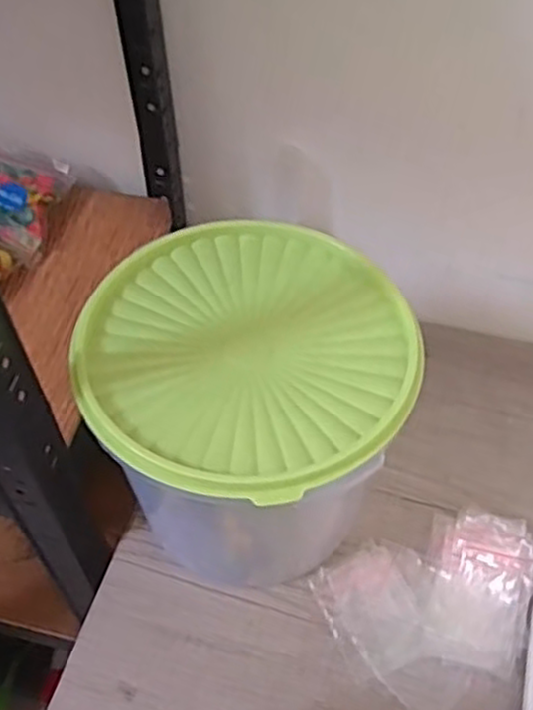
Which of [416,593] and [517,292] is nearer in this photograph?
[416,593]

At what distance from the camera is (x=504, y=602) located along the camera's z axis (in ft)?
1.73

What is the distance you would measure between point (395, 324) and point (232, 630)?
9.92 inches

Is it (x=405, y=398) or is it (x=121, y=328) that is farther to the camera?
(x=121, y=328)

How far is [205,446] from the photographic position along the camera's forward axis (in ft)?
1.37

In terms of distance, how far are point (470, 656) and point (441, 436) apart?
19.0cm

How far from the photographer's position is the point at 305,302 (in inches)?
19.32

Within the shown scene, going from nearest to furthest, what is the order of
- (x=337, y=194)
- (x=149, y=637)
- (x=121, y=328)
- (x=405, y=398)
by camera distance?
(x=405, y=398) < (x=121, y=328) < (x=149, y=637) < (x=337, y=194)

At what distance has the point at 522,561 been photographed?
1.734 ft

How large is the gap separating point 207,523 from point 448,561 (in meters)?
0.18

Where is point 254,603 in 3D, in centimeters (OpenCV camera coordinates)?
(-0.9, 18.7, 54.7)

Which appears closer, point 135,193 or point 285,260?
point 285,260

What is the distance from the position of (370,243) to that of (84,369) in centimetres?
31.2

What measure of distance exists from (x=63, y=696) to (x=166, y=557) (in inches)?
4.79

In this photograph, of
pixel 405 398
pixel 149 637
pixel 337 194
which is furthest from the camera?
pixel 337 194

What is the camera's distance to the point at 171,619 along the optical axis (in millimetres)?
537

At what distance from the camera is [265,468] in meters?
0.41

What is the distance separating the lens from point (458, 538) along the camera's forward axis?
55.5 centimetres

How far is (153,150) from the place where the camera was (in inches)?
25.43

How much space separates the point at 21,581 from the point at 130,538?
334 millimetres

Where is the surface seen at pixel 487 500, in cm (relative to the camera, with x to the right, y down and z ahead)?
(18.1, 11.9, 60.3)

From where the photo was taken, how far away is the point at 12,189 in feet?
2.14

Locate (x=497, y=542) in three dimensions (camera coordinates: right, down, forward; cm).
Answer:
(17.0, 13.8, 53.9)
